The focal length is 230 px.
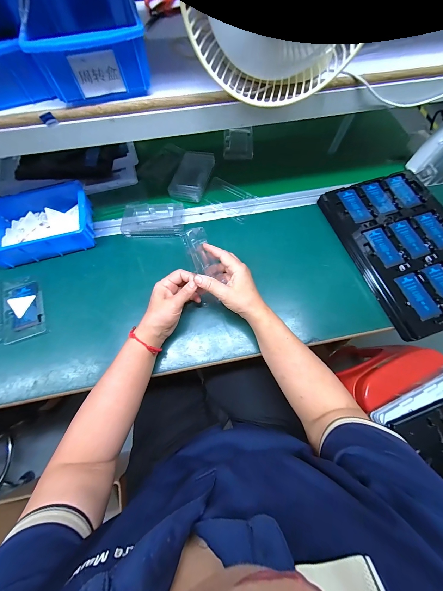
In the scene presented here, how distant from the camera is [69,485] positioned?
0.317 meters

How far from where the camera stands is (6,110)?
0.282 m

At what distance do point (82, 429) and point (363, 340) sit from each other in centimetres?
100.2

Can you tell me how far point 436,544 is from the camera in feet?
0.492

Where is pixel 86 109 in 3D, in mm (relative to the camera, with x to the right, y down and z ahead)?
(-180, -249, 291)

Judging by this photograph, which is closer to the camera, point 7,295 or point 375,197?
point 7,295

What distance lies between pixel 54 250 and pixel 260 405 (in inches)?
20.44

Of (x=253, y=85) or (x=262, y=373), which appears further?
(x=262, y=373)

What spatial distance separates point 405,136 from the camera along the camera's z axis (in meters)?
0.578

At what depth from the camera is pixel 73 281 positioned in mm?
449

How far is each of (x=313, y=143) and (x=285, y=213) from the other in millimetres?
526

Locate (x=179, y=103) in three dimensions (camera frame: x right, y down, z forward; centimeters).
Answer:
(-6.0, -27.3, 30.9)

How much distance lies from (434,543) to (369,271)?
0.400 meters

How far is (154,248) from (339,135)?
778 mm

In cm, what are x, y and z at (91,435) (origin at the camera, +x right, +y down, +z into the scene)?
(-18.3, 19.3, 34.0)

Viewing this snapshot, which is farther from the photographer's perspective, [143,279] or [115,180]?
[115,180]

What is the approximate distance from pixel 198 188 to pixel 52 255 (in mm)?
334

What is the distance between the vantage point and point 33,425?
1009mm

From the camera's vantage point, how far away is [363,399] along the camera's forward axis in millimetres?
652

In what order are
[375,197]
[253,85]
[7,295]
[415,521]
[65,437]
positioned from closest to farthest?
[415,521] < [253,85] < [65,437] < [7,295] < [375,197]

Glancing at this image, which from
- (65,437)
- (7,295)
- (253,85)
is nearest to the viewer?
(253,85)

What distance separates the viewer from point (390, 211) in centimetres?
48.9

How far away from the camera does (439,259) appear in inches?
17.86
